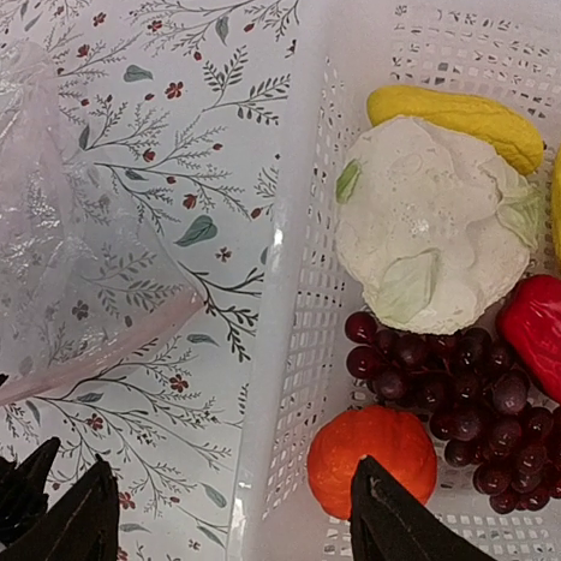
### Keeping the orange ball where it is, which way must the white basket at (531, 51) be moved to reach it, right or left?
Left.

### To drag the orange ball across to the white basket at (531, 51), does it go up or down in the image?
Up.

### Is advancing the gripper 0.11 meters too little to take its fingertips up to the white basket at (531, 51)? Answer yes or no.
Yes.

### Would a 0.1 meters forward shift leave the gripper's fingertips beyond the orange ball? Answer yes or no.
Yes.

